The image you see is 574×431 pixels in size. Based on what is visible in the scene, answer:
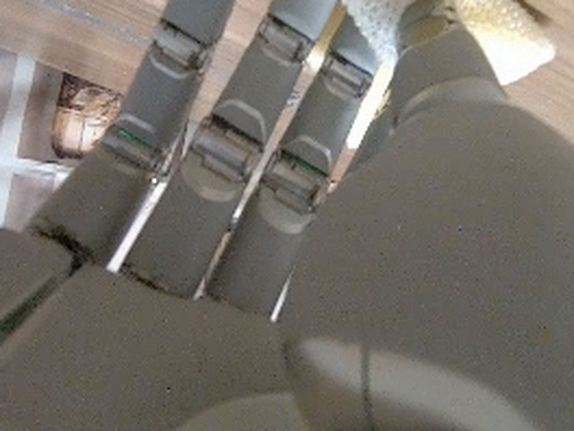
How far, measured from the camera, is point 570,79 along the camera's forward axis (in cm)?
17.7

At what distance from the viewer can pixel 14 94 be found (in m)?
0.513

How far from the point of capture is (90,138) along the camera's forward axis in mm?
536

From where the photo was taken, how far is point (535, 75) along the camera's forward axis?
0.594 ft

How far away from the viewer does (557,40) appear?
0.505 feet

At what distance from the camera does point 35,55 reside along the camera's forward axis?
465 millimetres

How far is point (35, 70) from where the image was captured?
0.516m

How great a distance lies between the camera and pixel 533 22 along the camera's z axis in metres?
0.137
